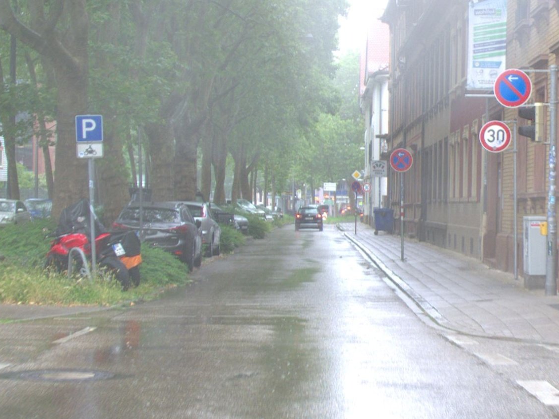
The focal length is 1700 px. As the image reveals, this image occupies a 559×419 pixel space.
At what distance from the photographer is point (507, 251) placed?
38.9 meters

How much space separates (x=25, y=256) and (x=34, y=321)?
6.74 m

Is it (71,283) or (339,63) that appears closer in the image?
(71,283)

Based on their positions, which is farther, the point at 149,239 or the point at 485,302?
the point at 149,239

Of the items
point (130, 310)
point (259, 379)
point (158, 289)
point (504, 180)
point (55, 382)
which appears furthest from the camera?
point (504, 180)

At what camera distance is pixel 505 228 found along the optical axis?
39.0 meters

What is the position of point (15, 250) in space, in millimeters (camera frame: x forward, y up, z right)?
(30136, -723, -4651)

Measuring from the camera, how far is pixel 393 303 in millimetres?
25952

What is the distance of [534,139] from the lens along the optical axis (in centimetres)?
3175

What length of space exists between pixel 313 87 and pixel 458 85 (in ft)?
78.4

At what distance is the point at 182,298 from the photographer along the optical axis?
1099 inches

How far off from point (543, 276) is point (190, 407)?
675 inches

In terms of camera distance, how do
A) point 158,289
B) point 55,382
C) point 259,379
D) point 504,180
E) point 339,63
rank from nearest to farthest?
point 259,379 < point 55,382 < point 158,289 < point 504,180 < point 339,63

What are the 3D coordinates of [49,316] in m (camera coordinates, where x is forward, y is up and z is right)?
(23.56, -1.46, -3.17)

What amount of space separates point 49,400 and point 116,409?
3186mm

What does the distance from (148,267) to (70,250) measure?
141 centimetres

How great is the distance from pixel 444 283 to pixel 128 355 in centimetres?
687

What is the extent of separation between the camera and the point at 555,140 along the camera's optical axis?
31.0 m

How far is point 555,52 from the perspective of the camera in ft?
101

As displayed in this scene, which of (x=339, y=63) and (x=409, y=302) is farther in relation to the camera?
(x=339, y=63)

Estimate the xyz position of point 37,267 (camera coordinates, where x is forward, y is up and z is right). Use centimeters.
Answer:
(2932, -99, -414)

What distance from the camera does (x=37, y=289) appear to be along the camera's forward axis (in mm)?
26368

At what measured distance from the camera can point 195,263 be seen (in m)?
33.4
